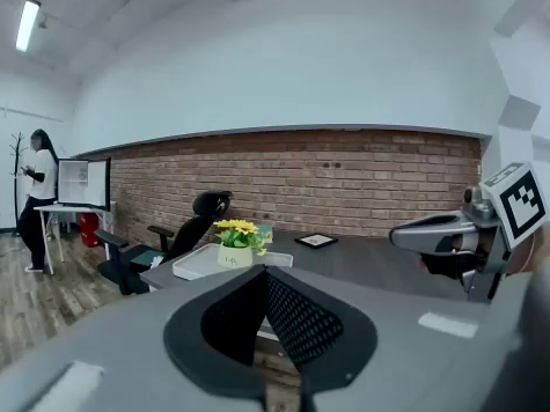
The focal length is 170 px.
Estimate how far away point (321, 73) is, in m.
0.93
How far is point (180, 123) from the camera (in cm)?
125.4
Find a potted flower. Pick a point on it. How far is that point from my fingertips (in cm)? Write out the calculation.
Where the fingertips would meet: pixel (276, 264), depth ≈ 11.0 cm
Potted flower: pixel (240, 240), depth ≈ 57.4 cm
Forward = object depth - fingertip depth = 57.4 - 11.0 = 46.4 cm
Right of the fingertips ≈ -8.9 cm
Down from the fingertips ≈ 13.7 cm
Straight-line distance = √(forward² + right² + down²) = √(46.4² + (-8.9)² + 13.7²) = 49.2 cm
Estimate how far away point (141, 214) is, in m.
1.58
